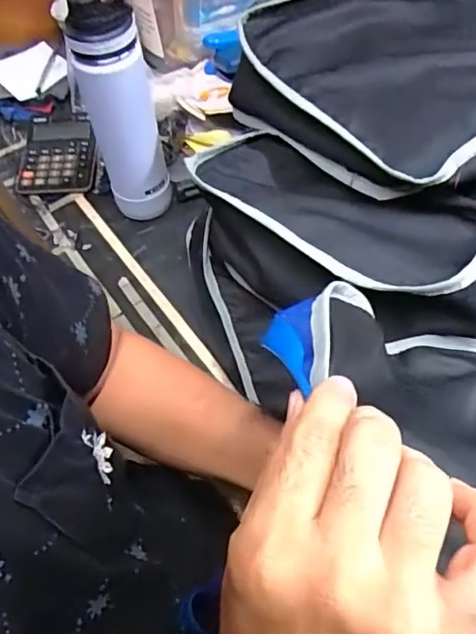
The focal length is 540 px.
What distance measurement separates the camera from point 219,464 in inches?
15.83

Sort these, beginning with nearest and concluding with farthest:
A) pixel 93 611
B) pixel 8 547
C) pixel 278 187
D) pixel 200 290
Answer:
pixel 8 547
pixel 93 611
pixel 278 187
pixel 200 290

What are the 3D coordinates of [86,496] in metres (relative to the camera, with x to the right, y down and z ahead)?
(-0.086, 0.101, 0.302)

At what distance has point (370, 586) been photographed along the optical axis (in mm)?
171

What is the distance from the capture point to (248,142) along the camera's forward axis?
554 mm

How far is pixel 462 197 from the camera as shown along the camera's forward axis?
48.9 centimetres

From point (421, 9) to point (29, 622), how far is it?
2.322 ft

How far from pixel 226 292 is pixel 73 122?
17.41 inches

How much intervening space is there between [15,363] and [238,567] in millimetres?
168

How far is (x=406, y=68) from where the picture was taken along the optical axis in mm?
557

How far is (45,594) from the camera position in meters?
0.271

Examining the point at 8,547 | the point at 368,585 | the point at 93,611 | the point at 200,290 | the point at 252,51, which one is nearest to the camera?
the point at 368,585

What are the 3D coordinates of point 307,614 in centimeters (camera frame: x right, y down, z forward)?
(2.3, 9.6, 17.2)

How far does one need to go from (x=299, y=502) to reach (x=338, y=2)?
59.3cm

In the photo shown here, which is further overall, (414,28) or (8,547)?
(414,28)

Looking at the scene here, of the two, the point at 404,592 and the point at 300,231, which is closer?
the point at 404,592

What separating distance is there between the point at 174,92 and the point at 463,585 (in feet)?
2.567

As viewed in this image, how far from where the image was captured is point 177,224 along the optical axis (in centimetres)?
72.9

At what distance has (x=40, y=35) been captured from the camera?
0.916 metres

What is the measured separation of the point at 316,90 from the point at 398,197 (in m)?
0.136

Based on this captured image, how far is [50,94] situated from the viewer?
867 millimetres

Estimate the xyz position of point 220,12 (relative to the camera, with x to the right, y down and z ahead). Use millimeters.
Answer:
(-28, -488, 869)

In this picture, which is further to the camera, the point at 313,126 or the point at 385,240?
the point at 313,126
